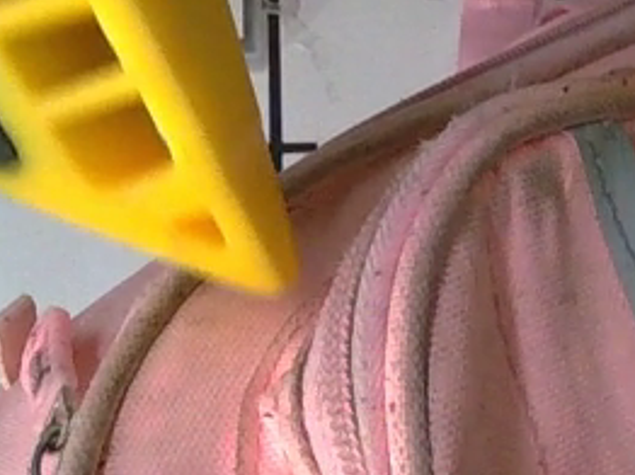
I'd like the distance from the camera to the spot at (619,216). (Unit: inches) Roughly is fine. It's 5 inches away.
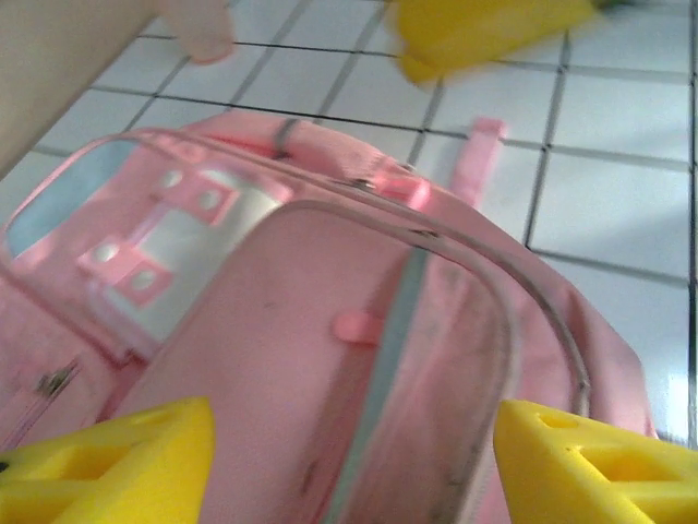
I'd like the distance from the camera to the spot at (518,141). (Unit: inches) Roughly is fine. It's 14 inches away.
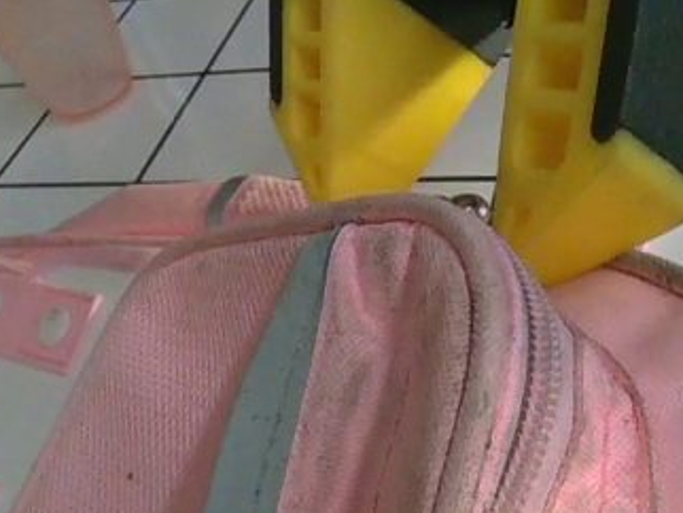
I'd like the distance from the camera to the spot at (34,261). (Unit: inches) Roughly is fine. It's 10 inches away.
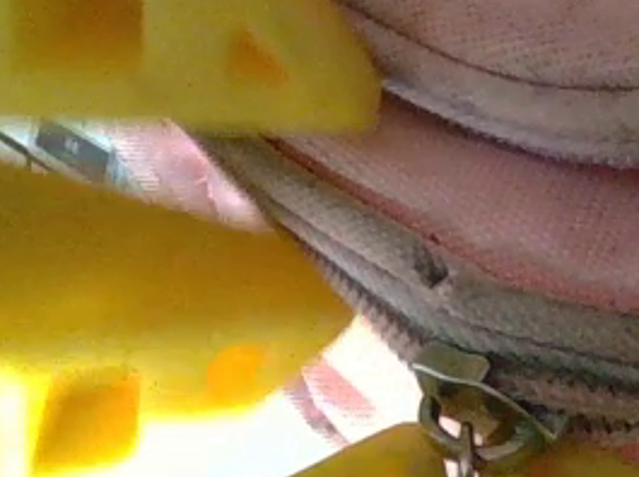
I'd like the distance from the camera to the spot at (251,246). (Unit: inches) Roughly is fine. It's 4 inches away.
